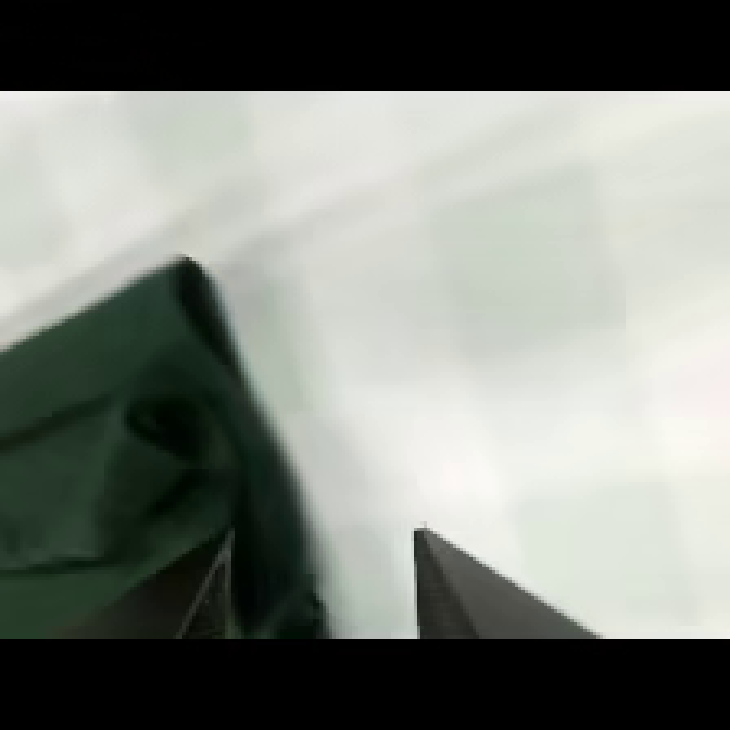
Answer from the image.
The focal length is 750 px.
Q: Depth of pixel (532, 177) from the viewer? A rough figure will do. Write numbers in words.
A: Eighteen centimetres
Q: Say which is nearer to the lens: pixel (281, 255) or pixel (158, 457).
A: Pixel (281, 255)
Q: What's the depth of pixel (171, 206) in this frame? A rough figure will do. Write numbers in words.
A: Twenty-four centimetres
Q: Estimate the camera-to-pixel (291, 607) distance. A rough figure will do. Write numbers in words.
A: Twenty-seven centimetres
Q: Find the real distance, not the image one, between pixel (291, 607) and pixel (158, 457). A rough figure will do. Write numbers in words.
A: Seven centimetres
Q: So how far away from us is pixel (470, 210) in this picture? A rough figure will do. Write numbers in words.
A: Nineteen centimetres
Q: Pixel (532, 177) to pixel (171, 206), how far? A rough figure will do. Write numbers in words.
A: Twelve centimetres
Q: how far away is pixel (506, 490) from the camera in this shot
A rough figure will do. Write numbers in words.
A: Twenty-one centimetres
